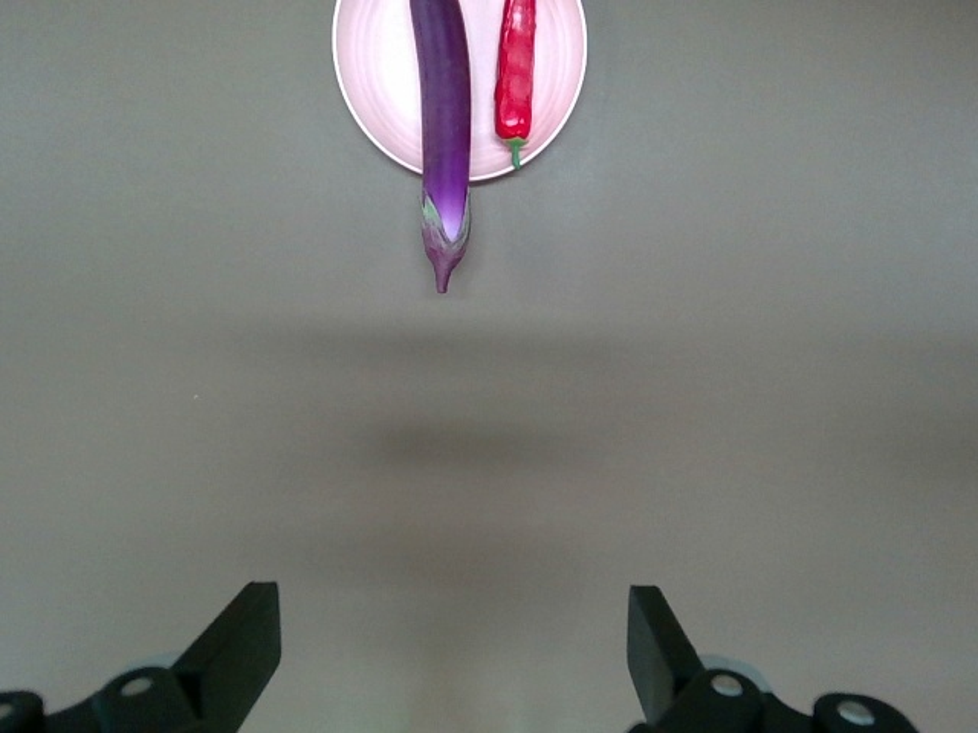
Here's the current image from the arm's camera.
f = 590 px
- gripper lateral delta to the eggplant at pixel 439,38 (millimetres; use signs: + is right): -31
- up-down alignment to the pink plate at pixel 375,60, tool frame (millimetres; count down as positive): -286
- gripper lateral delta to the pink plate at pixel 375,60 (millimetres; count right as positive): -86
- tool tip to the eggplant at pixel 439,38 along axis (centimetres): 30.0
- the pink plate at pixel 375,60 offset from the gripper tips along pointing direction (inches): 13.2
